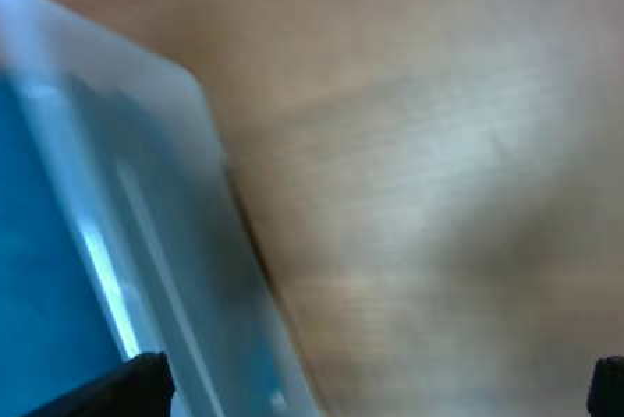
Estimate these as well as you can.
Give the along-axis distance from the fingertip plane to the blue cloth at (27, 345). Answer: 2.9 in
Which way is the blue cloth at (27, 345) from the fingertips, left or right, and how far? Answer: 5.8 in to the left
